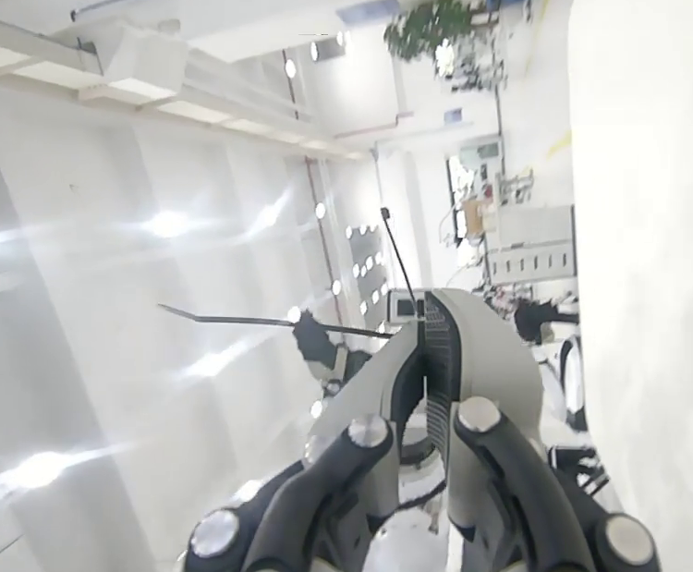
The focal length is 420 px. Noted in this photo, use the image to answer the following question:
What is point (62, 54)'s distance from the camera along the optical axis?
5854 mm

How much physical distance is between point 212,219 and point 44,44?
3.079 meters

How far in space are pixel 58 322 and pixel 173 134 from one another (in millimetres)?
3672

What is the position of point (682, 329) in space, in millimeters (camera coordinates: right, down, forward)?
(219, 28, 230)

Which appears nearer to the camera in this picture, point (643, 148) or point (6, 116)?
point (643, 148)

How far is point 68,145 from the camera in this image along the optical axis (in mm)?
6932

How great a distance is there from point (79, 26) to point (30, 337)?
3.892 metres

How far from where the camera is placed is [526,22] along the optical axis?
16.115 feet

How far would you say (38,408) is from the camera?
19.214ft

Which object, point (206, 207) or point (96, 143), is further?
point (206, 207)

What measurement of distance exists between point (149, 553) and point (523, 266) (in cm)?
644.4

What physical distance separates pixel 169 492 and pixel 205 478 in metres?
0.566

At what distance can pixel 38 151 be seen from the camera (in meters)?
6.623

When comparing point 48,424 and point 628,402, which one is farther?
point 48,424

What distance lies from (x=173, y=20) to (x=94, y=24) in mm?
899

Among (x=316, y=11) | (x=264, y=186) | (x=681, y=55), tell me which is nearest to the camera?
(x=681, y=55)

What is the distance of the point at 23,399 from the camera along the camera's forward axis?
5.795 m

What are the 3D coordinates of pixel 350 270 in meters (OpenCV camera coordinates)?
(0.208, -0.294, 9.180)

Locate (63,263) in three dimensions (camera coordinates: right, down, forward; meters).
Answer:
(-3.696, -0.245, 6.449)

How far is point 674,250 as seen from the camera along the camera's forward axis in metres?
0.235

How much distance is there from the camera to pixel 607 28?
351 millimetres

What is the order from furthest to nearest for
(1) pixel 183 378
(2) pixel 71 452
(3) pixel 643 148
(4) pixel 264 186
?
1. (4) pixel 264 186
2. (1) pixel 183 378
3. (2) pixel 71 452
4. (3) pixel 643 148

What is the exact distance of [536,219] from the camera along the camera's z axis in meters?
3.280
